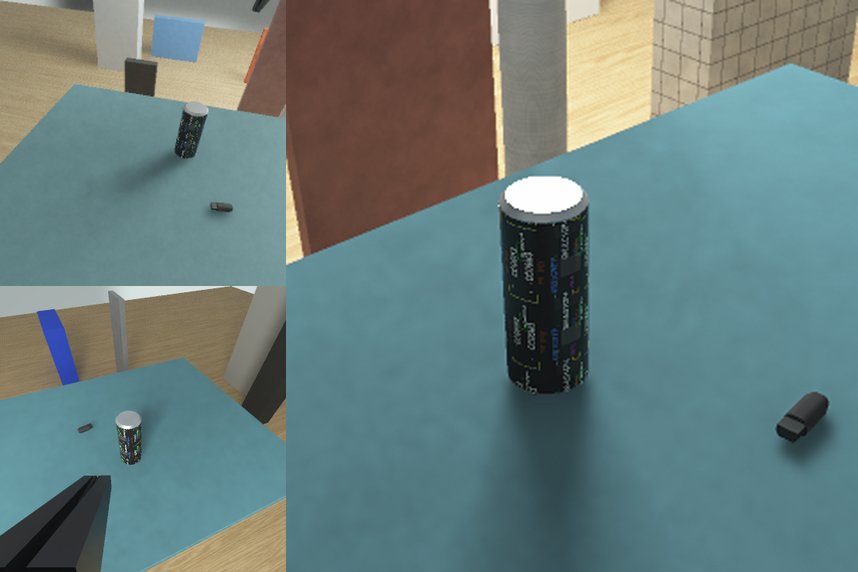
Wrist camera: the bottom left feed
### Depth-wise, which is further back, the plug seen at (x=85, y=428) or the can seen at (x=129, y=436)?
the plug

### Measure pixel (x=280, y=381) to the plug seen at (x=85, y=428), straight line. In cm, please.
148.7 cm

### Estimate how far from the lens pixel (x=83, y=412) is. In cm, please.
60.3 cm

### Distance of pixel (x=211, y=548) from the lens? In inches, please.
41.0 in

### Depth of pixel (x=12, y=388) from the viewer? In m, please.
2.177 m

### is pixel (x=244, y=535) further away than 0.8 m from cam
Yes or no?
yes

